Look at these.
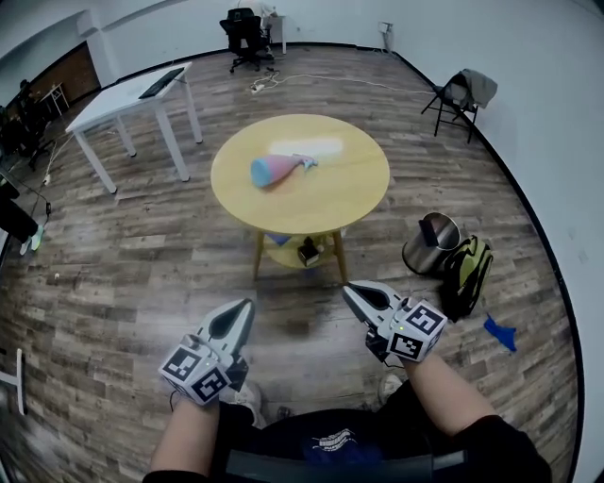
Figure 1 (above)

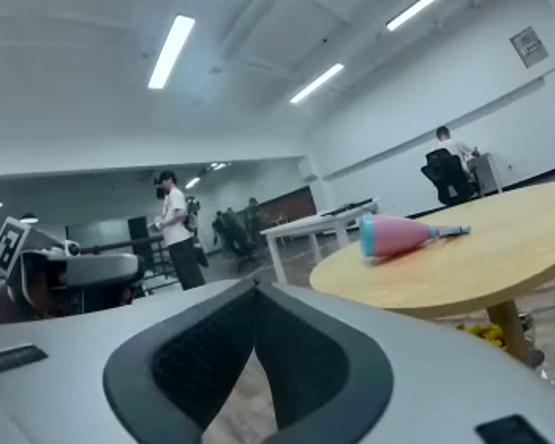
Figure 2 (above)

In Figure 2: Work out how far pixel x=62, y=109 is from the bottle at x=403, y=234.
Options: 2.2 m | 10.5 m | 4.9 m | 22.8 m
4.9 m
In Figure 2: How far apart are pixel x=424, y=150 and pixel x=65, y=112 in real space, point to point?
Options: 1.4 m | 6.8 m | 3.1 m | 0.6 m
6.8 m
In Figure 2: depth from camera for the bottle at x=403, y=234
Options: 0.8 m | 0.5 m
0.5 m
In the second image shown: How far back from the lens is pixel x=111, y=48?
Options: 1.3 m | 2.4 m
2.4 m
